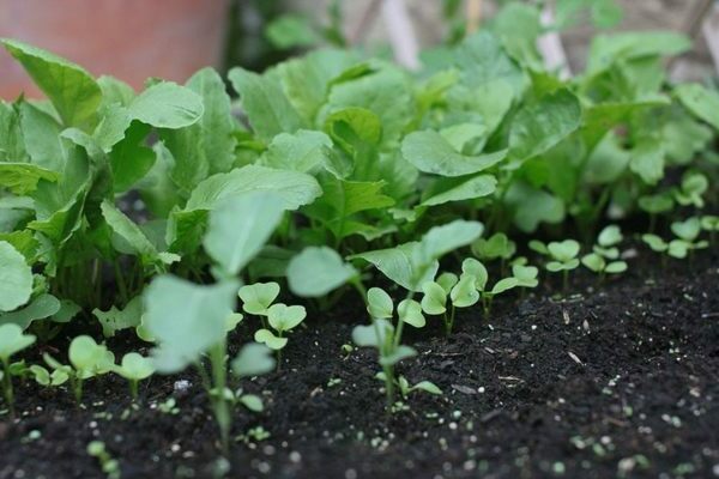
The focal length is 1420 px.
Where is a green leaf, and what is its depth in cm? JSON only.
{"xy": [254, 182], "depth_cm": 66.4}
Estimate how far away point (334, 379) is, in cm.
63.7
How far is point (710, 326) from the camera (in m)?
0.700
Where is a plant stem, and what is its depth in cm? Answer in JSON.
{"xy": [221, 395], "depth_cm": 56.3}
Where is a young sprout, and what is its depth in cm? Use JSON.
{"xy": [388, 334], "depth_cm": 59.2}
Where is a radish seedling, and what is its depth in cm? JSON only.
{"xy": [78, 365], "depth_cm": 60.1}
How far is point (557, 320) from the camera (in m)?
0.693
